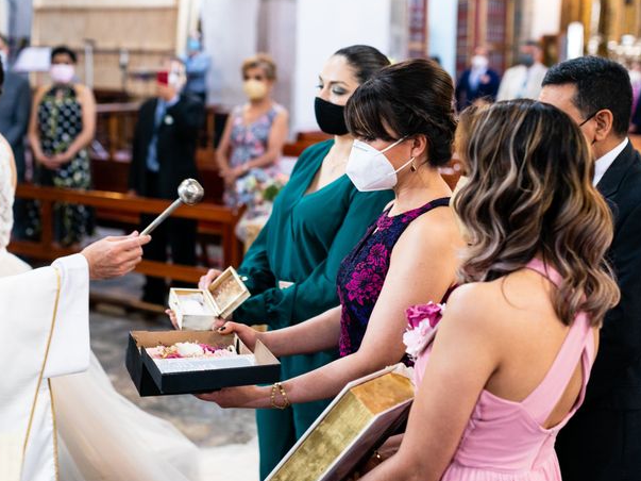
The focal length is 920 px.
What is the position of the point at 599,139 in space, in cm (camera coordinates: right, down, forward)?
(70, -25, 230)

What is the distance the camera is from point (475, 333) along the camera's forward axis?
1.57 meters

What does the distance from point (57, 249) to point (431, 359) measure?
240 inches

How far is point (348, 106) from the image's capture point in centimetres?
229

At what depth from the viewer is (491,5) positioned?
18386 mm

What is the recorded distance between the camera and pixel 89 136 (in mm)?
7776

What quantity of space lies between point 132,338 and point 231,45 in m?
8.50

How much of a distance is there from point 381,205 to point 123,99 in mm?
13513

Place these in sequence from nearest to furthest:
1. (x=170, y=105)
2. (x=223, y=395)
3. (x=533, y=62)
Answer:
(x=223, y=395), (x=170, y=105), (x=533, y=62)

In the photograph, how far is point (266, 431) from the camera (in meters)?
2.99

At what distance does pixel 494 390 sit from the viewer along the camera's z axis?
5.31 ft

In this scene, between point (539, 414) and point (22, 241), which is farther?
point (22, 241)

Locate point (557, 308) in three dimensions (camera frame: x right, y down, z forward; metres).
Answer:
(0.41, 0.12, 1.61)

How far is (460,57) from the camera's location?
18.4 meters

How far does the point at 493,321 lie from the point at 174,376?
2.48 feet

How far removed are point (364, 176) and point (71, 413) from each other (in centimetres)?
138

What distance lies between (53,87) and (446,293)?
647 centimetres

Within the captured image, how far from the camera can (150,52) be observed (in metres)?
15.4

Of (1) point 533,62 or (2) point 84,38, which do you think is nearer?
(1) point 533,62

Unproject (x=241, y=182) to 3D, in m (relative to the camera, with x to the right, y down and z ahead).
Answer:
(-0.51, -0.38, 6.03)

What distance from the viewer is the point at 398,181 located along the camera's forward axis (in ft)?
7.44

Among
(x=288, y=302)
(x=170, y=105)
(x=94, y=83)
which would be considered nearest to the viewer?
(x=288, y=302)

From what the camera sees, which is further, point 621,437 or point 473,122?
point 621,437
